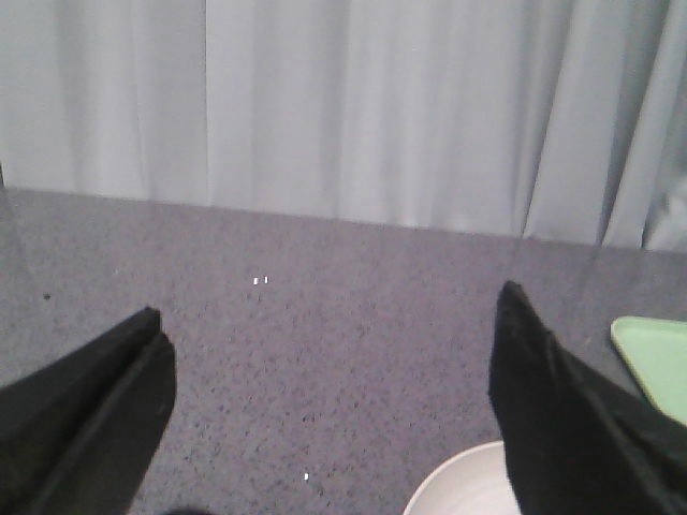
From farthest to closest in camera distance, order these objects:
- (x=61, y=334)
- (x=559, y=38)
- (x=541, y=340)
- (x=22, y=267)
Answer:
1. (x=559, y=38)
2. (x=22, y=267)
3. (x=61, y=334)
4. (x=541, y=340)

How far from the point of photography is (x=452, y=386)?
459 mm

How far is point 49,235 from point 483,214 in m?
0.56

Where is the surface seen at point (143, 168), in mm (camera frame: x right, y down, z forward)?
(-280, -90, 737)

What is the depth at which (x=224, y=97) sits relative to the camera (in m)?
0.69

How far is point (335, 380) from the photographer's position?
45.6 centimetres

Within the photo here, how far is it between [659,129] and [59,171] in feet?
2.61

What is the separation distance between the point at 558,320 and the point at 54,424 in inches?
22.30

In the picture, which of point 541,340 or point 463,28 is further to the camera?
point 463,28

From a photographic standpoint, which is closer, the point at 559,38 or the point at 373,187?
the point at 559,38

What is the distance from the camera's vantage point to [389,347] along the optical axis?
0.50 metres

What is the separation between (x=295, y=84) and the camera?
0.67 metres

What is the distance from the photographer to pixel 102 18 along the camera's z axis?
65.4 cm

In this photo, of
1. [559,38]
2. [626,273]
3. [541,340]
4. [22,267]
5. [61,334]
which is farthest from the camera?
[626,273]

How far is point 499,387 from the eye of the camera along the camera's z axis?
0.11m

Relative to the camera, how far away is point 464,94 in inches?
25.94

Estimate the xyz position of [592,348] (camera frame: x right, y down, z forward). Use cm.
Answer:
(24.4, 11.3, 52.3)

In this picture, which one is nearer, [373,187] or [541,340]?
[541,340]

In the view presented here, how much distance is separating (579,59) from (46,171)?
713 millimetres

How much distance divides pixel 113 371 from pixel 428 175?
2.148ft

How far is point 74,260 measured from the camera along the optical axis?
0.60m

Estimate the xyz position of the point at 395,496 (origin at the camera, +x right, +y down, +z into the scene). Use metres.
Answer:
(0.035, 0.179, 0.362)

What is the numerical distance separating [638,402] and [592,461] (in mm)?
11
